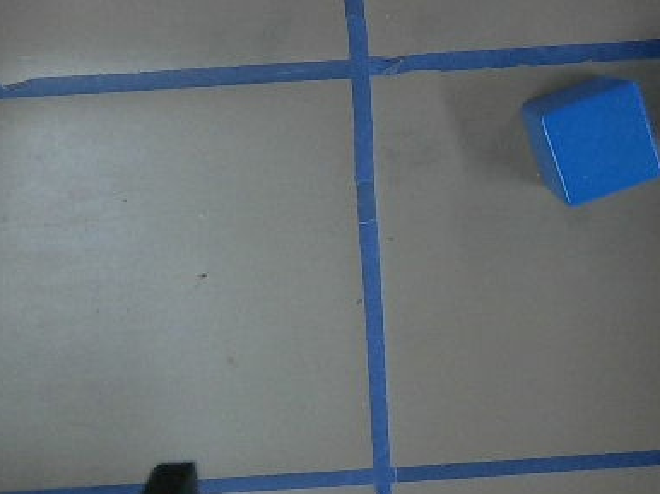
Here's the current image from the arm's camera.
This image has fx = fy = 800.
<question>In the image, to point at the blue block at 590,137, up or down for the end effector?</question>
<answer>In the wrist camera frame, the gripper points at the blue block at 590,137 by going up.</answer>
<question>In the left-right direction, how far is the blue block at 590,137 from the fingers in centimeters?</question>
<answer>The lateral shift required before the jaws line up with the blue block at 590,137 is 8.9 centimeters right.</answer>
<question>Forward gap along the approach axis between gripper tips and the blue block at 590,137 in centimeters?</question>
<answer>The forward distance from the fingertips along the gripper's axis to the blue block at 590,137 is 22.7 centimeters.</answer>
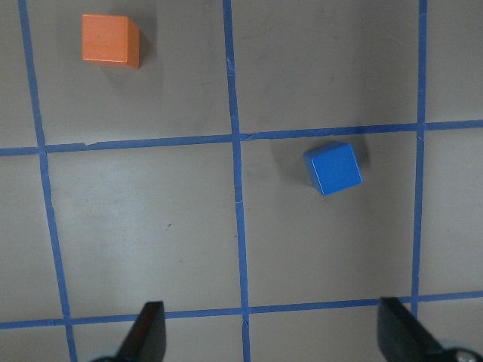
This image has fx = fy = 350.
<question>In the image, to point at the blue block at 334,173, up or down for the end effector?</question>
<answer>In the wrist camera frame, the gripper points at the blue block at 334,173 by going up.</answer>
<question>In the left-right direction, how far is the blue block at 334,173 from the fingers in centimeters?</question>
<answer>The lateral shift required before the jaws line up with the blue block at 334,173 is 9.2 centimeters right.</answer>
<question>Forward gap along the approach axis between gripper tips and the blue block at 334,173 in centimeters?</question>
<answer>The forward distance from the fingertips along the gripper's axis to the blue block at 334,173 is 24.9 centimeters.</answer>
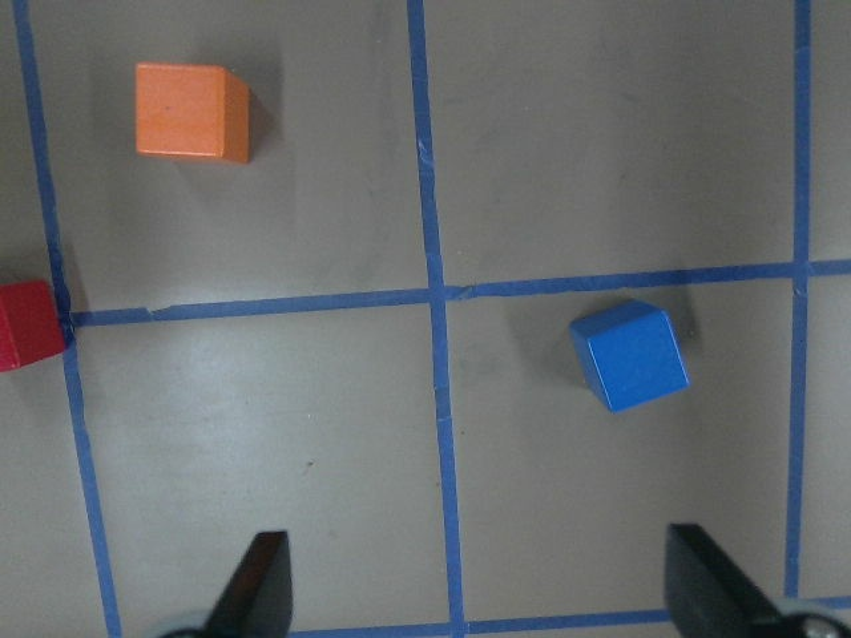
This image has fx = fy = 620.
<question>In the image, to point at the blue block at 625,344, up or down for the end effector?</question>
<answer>In the wrist camera frame, the gripper points at the blue block at 625,344 by going up.</answer>
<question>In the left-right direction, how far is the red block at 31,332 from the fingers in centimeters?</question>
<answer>The lateral shift required before the jaws line up with the red block at 31,332 is 25.4 centimeters left.</answer>
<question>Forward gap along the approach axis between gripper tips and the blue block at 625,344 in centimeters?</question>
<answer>The forward distance from the fingertips along the gripper's axis to the blue block at 625,344 is 20.0 centimeters.</answer>
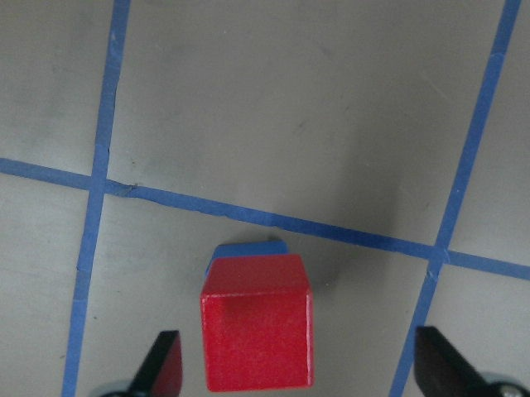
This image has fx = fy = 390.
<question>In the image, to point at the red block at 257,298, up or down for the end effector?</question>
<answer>In the wrist camera frame, the gripper points at the red block at 257,298 by going up.</answer>
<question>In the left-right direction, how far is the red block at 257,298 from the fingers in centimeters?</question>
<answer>The lateral shift required before the jaws line up with the red block at 257,298 is 1.6 centimeters left.</answer>
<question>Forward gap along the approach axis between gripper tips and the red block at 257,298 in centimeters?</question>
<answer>The forward distance from the fingertips along the gripper's axis to the red block at 257,298 is 0.8 centimeters.</answer>
